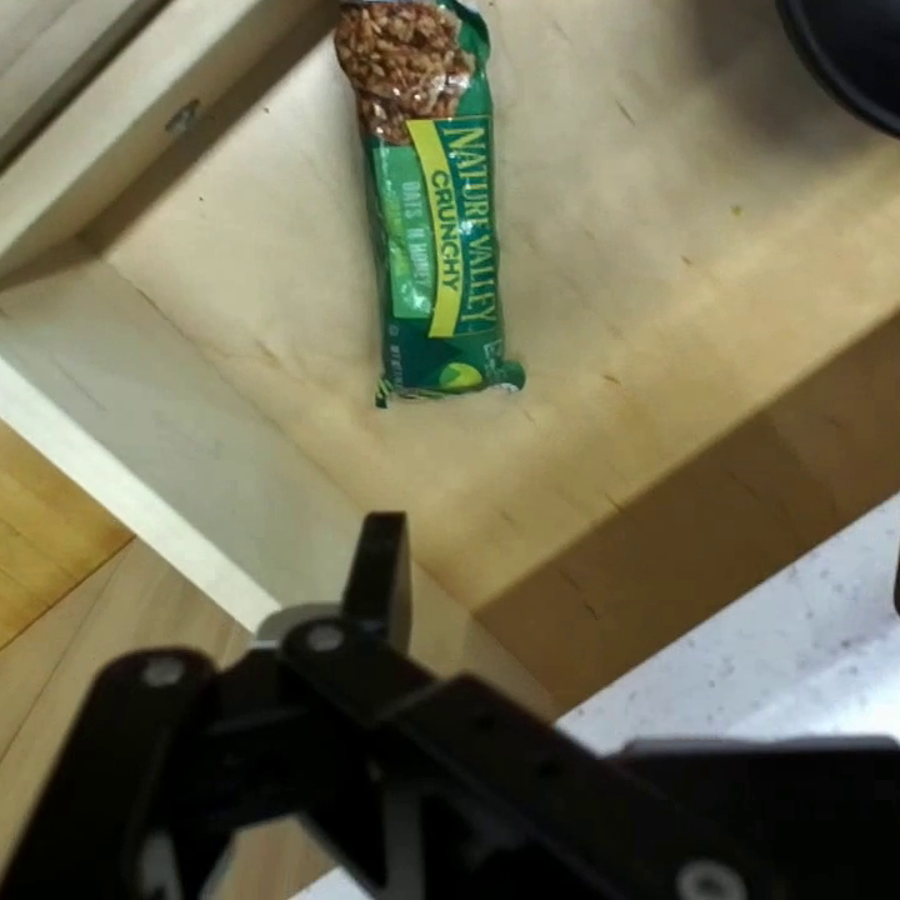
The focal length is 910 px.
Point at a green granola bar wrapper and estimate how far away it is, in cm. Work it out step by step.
Location: (410, 41)
Opposite edges: (367, 202), (492, 188)
Size in pixels = √((492 − 367)² + (202 − 188)²) = 126 px
Physical size ≈ 3.8 cm
Distance = focal length × physical size ÷ size in pixels = 910 × 3.8 ÷ 126 = 27.4 cm
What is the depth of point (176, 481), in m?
0.253
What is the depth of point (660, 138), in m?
0.294
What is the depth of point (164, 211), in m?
0.298
